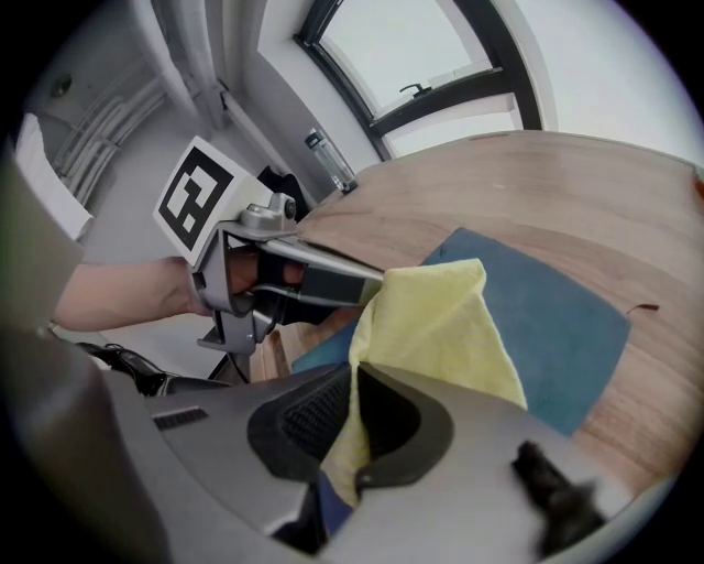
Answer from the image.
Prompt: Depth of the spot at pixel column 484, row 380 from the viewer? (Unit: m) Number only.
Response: 0.075

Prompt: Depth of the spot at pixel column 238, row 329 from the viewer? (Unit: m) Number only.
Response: 0.111

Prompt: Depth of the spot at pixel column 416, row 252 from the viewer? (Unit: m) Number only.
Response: 0.172

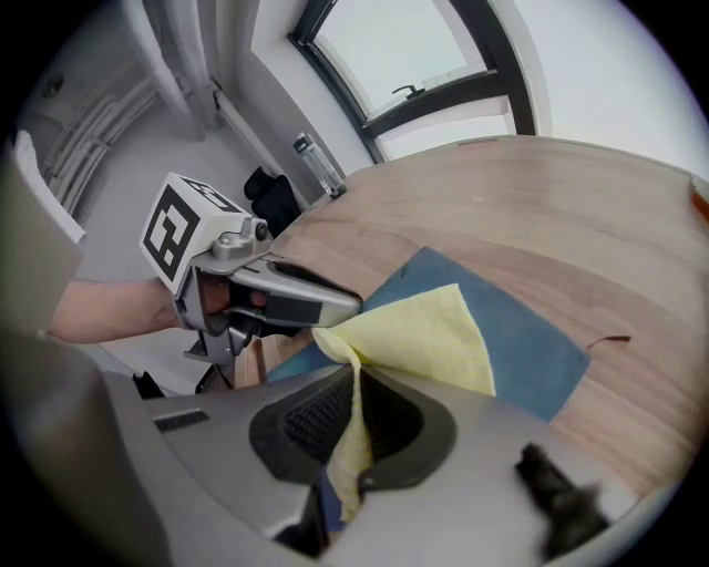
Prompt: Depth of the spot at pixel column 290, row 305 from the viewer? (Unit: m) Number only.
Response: 0.114

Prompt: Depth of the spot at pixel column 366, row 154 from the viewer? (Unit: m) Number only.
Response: 0.975

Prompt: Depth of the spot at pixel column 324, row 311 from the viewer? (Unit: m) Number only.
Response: 0.124

